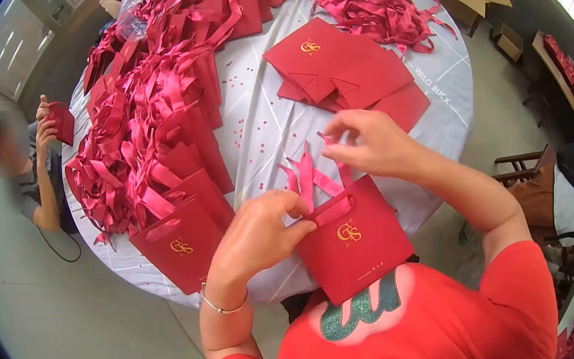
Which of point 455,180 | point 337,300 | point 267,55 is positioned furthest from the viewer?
point 267,55

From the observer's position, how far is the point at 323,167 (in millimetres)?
329

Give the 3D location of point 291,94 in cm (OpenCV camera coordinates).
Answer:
(0.6, -14.3, 35.1)

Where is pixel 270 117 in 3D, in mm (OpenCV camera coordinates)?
(-28, -102, 354)

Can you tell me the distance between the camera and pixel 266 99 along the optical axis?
1.203 feet

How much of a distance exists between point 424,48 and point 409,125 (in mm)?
225

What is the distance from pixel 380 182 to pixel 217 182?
0.805 ft

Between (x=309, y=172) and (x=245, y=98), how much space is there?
0.594 feet

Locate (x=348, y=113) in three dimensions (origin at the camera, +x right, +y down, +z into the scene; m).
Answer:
(0.073, -0.078, 0.246)

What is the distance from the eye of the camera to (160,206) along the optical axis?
24.6 cm

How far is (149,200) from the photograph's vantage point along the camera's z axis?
242 mm

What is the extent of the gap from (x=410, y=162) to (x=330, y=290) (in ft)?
0.649

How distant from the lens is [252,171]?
1.105 ft

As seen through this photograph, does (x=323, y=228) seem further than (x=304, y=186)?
No

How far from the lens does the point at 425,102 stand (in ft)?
1.062

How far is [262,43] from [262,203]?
36.6 centimetres

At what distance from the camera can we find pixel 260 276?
29.9 cm

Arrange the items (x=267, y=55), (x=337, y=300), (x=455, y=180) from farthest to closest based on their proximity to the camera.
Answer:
(x=267, y=55) > (x=337, y=300) > (x=455, y=180)

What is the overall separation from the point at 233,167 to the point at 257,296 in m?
0.201

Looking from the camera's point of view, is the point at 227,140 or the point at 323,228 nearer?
the point at 323,228

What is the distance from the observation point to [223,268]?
20.5cm

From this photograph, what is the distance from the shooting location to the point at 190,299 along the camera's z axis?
304mm
